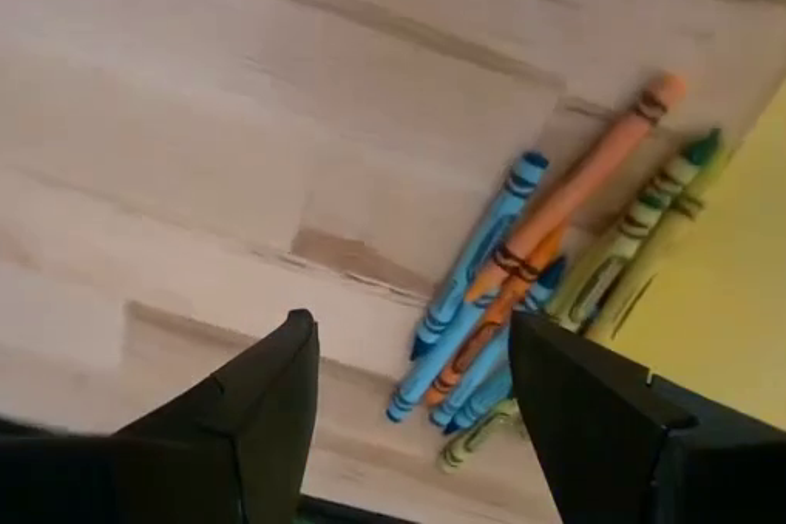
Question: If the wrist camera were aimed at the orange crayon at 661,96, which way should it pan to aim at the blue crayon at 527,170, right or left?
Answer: Left.

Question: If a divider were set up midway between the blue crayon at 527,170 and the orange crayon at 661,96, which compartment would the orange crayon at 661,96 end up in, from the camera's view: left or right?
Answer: Right.

